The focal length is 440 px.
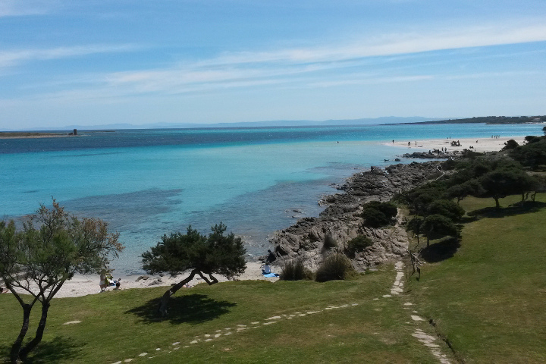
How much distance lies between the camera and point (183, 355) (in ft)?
49.3

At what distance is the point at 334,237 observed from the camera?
32.8 metres

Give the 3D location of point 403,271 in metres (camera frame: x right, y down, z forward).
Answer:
(7.63, 5.27, 25.61)

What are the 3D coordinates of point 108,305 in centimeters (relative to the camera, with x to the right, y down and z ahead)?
(-838, 633, 2227)

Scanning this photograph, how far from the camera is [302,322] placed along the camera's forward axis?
58.7 ft

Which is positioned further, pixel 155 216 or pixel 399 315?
pixel 155 216

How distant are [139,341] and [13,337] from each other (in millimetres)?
5595

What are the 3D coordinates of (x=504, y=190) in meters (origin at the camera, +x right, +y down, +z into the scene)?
(17.95, 0.68, 33.81)

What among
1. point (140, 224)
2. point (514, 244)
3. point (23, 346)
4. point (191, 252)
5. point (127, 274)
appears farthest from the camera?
point (140, 224)

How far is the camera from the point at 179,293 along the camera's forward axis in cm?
2352

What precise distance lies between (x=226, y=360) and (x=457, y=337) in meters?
8.08

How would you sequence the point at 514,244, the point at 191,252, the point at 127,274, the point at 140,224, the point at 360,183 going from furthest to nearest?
the point at 360,183
the point at 140,224
the point at 127,274
the point at 514,244
the point at 191,252

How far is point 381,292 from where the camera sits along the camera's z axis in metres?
22.2

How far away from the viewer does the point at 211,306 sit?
21.0m

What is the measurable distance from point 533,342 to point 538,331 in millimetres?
1039

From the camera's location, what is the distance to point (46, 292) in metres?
26.7

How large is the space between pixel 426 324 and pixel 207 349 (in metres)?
8.56

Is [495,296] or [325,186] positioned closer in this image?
[495,296]

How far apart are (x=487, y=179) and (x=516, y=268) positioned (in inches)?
530

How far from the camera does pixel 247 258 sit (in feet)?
114

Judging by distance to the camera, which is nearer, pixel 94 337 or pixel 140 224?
pixel 94 337

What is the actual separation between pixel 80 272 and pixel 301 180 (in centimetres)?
6375

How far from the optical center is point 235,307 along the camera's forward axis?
20.8 meters
